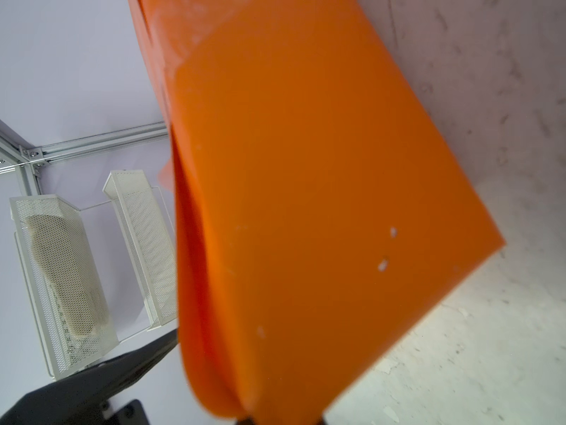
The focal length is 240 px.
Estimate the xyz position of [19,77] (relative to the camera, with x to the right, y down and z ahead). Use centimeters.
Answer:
(-49.0, -23.4, 42.5)

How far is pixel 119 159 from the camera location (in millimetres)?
657

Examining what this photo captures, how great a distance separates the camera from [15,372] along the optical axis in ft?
1.663

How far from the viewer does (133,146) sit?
677 mm

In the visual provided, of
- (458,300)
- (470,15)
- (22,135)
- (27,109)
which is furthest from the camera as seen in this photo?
(22,135)

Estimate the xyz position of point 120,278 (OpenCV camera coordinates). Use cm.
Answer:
(-40.3, 15.1, 58.7)

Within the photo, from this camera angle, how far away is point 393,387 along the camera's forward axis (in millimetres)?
173

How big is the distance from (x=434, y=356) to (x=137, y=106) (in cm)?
73.7

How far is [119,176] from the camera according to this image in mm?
508

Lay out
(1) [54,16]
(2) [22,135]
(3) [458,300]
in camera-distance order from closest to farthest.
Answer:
(3) [458,300], (1) [54,16], (2) [22,135]

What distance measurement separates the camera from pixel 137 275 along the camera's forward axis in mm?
581

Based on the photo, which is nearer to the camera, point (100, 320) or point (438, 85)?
point (438, 85)

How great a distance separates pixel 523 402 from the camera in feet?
0.317

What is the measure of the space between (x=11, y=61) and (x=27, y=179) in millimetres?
286

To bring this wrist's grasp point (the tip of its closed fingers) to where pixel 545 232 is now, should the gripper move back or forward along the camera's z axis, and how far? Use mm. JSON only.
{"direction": "back", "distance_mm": 23}

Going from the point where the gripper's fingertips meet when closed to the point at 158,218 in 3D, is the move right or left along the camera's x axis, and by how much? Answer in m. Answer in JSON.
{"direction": "left", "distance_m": 0.287}

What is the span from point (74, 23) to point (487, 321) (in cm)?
62.3

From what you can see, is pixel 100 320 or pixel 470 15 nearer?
pixel 470 15

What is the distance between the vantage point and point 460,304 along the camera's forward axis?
106 millimetres

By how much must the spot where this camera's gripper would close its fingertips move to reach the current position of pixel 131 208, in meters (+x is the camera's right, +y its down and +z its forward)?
(-0.323, -0.057, 0.412)

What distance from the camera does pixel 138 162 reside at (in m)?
0.673

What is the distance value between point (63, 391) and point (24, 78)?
578 millimetres

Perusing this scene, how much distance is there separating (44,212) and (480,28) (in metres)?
0.665

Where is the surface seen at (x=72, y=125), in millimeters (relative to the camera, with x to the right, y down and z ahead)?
(-519, -200, 572)

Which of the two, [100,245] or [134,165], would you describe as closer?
[100,245]

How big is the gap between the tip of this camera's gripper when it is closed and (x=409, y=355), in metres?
0.098

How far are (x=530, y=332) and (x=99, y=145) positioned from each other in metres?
0.829
